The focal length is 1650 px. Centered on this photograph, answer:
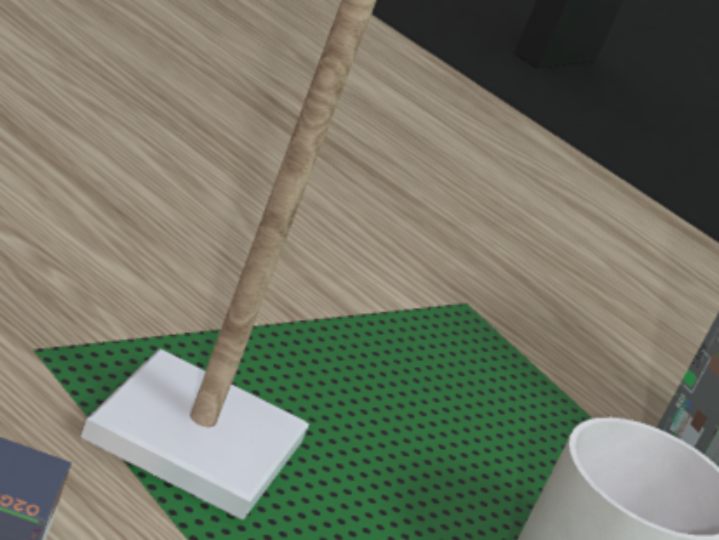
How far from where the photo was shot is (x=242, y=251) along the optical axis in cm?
99.5

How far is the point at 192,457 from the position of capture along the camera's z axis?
77.0 cm

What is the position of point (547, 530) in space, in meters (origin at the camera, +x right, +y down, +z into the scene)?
(0.088, 0.121, 0.763)

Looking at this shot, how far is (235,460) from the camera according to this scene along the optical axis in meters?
0.780

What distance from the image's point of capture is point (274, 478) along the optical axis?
0.801m

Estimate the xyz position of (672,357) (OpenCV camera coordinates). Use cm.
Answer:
(20.5, 5.7, 107.7)

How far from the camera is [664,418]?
92.3cm

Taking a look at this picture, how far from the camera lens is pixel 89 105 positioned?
109.4 cm

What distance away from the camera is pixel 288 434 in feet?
2.671

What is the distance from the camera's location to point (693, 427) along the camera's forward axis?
2.972 feet

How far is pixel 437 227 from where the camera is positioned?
44.18 inches
